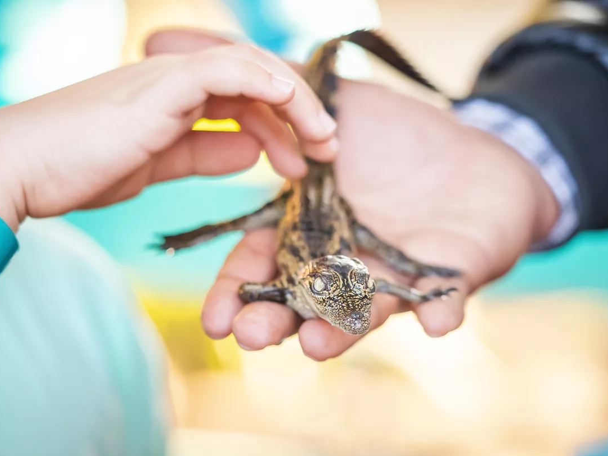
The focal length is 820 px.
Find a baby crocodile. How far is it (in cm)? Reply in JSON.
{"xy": [324, 225], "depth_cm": 40.2}
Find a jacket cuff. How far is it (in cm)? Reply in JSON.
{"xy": [581, 128], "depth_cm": 47.8}
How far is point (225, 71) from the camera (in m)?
0.338
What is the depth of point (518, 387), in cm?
64.0
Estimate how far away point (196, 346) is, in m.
0.577
